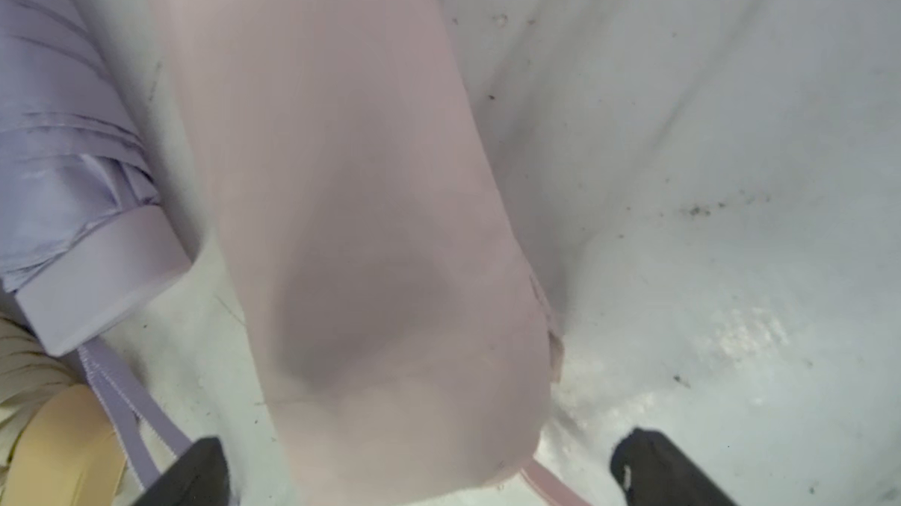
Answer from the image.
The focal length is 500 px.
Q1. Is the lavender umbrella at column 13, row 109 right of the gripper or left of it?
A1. Left, judging by the image.

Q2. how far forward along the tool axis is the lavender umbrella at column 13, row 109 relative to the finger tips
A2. Approx. 70 mm.

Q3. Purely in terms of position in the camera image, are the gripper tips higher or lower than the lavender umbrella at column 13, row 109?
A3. The gripper tips are lower in the camera image.

